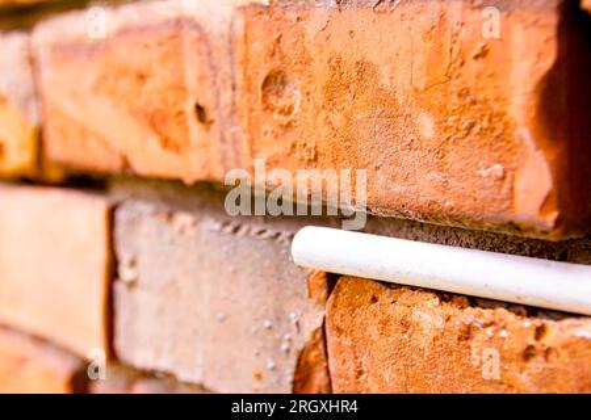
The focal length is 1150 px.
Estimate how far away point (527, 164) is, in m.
0.325
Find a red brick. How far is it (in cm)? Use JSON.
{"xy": [208, 292], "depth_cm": 42.9}
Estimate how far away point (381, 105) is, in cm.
35.3
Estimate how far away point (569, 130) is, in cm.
32.2
